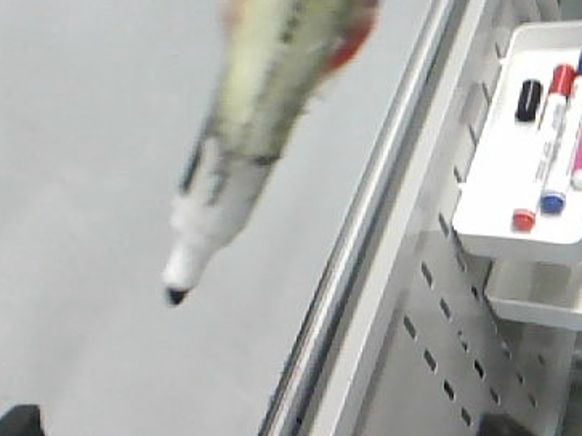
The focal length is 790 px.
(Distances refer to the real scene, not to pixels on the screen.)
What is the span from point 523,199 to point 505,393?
7.39 inches

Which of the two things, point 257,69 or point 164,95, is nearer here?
point 257,69

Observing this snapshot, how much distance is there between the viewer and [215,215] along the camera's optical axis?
9.97 inches

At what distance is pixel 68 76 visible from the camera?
25.8cm

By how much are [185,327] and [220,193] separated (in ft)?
0.274

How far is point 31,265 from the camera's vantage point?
0.246 meters

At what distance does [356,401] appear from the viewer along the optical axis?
1.381 feet

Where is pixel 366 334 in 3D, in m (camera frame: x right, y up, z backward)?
(0.041, -0.063, -0.430)

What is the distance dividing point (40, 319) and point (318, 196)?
17.5cm

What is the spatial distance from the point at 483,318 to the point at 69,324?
1.351ft

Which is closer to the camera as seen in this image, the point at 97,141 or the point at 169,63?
the point at 97,141

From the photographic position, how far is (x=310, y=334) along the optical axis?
38.6 centimetres

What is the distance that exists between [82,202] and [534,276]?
43.6 centimetres

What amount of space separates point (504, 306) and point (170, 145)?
381mm

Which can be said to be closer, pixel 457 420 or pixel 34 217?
pixel 34 217

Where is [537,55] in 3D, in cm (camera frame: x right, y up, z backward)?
(19.2, 12.6, -63.1)

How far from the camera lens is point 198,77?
0.312m

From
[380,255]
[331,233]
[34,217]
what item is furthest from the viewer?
[380,255]

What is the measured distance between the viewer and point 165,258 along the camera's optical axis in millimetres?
298

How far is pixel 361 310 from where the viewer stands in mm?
438

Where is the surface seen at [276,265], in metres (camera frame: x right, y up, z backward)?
(-0.007, -0.022, -0.362)

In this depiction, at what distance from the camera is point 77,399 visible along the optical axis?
264 millimetres

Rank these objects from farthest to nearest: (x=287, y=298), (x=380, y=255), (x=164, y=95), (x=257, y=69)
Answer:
1. (x=380, y=255)
2. (x=287, y=298)
3. (x=164, y=95)
4. (x=257, y=69)
